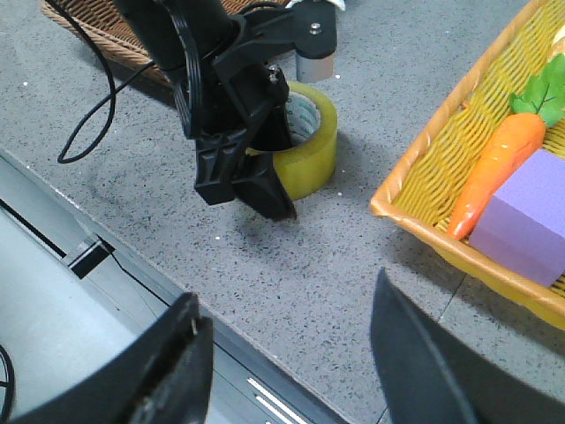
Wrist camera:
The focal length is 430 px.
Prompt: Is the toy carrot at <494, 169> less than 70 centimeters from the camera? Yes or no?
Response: yes

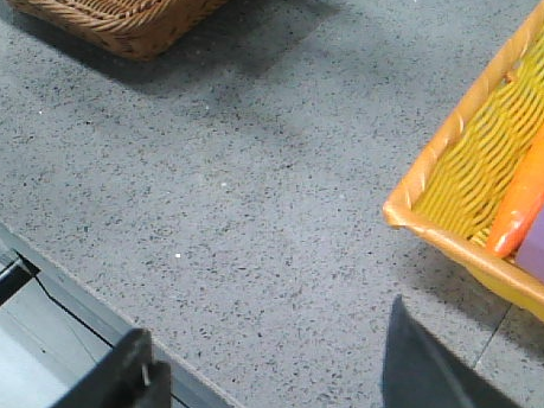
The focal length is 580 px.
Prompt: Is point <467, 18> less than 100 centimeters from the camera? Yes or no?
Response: yes

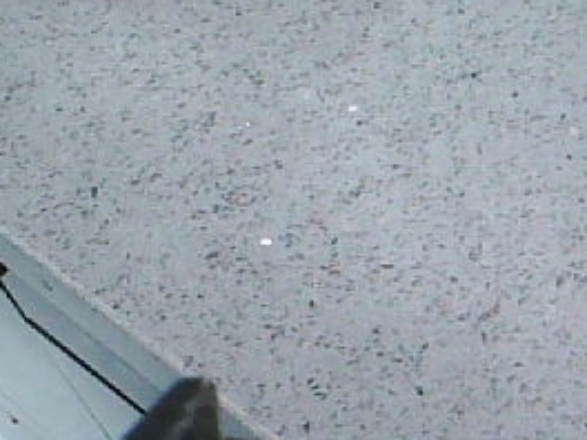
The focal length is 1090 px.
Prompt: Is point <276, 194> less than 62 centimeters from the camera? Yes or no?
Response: yes

